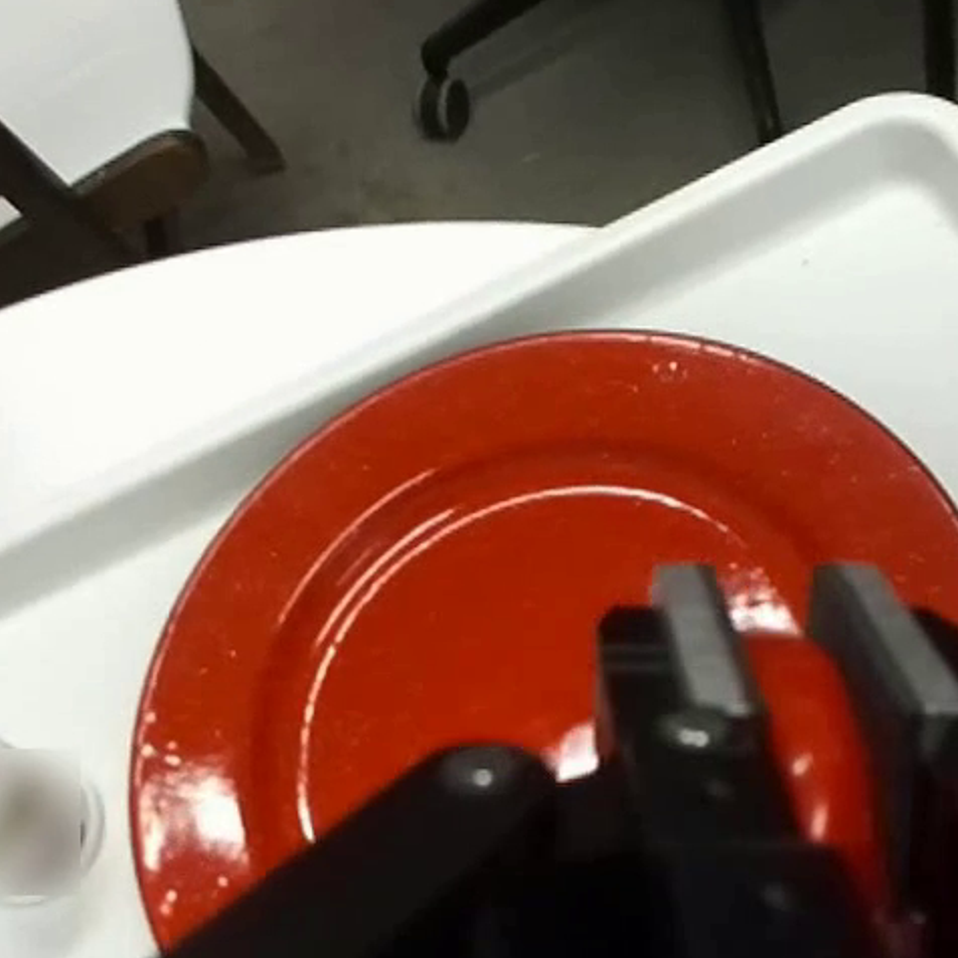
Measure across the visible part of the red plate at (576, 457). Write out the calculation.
True size ~ 25.2 cm
Opposite edges: (144, 703), (919, 464)
Apparent size = sqrt((919 - 144)**2 + (703 - 464)**2) = 811 px
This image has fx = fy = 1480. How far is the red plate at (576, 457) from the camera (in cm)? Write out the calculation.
Depth = focal length * true size / apparent size = 1480 * 25.2 / 811 = 46.0 cm
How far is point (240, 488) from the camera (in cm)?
52.1
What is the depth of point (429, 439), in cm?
49.8
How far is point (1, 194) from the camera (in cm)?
111.3
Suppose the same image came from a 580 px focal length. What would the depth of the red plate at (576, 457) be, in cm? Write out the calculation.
Depth = focal length * true size / apparent size = 580 * 25.2 / 811 = 18.0 cm
